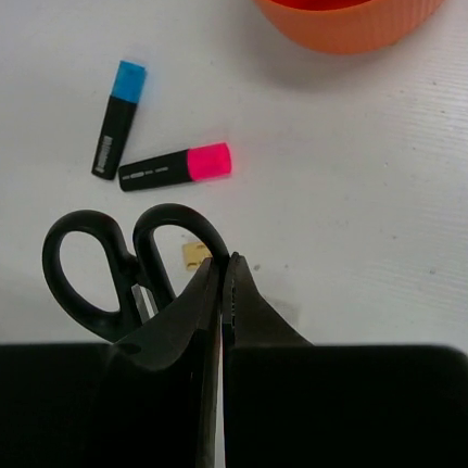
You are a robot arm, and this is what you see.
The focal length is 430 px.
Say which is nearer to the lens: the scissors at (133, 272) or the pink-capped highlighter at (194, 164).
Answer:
The scissors is in front.
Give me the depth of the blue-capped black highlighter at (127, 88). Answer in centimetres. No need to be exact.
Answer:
I'd say 37 centimetres.
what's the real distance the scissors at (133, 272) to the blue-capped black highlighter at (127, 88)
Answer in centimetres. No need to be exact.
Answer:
I get 26 centimetres.
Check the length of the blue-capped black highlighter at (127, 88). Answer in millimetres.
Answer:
Probably 103 millimetres.
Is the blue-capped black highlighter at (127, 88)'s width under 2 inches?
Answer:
Yes
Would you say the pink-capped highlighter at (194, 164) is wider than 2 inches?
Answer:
No
